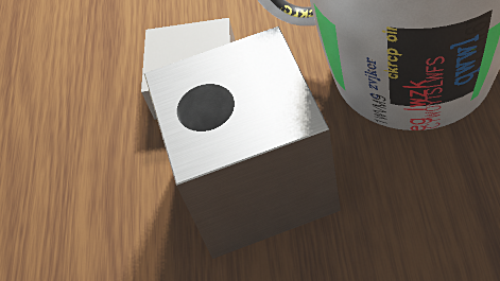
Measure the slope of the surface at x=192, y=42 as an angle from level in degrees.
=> Approximately 0 degrees
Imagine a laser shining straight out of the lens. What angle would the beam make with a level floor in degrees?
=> Approximately 55 degrees
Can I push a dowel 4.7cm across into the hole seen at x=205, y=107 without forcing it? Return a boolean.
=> False
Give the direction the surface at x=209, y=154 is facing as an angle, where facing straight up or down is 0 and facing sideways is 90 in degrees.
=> Approximately 0 degrees
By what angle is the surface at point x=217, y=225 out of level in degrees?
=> Approximately 90 degrees
